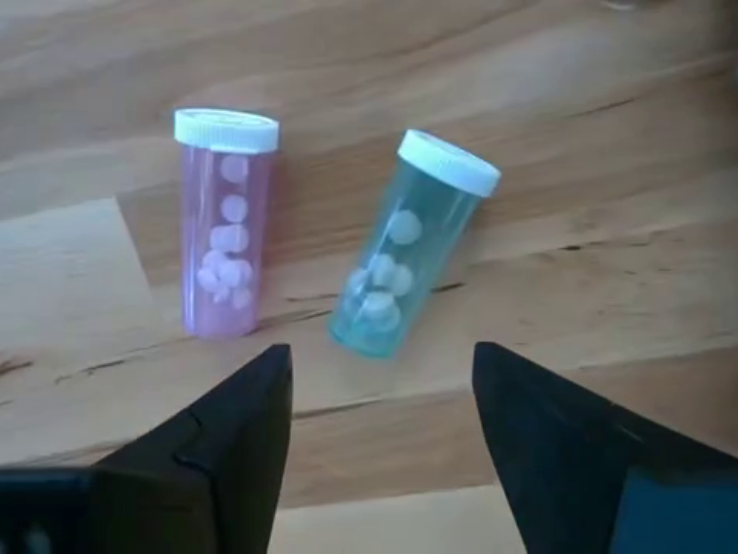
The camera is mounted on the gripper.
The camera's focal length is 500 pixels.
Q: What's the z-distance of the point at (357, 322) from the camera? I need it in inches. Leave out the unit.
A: 5.9
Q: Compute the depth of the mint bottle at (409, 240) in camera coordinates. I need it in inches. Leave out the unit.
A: 5.6
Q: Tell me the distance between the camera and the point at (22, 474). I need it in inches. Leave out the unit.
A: 1.3
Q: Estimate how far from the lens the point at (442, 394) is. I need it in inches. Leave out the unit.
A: 7.0
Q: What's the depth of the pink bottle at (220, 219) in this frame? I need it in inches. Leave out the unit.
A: 5.4
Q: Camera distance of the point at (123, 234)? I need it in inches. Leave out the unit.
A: 6.2
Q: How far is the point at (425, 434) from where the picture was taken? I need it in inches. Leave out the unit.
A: 7.2
